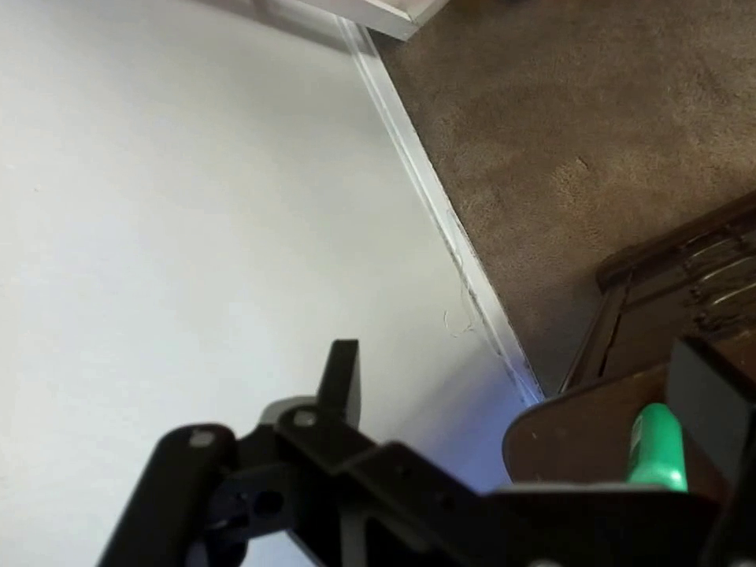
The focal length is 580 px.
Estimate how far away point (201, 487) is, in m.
0.094
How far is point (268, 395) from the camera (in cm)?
55.6
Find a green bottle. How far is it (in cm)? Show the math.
Location: (655, 438)
Edge pixels: (631, 444), (683, 448)
Size in pixels = √((683 − 631)² + (448 − 444)²) = 52 px
Physical size ≈ 2.4 cm
Distance from the camera = focal length × physical size / size in pixels = 580 × 2.4 / 52 = 26.8 cm
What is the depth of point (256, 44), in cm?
81.6
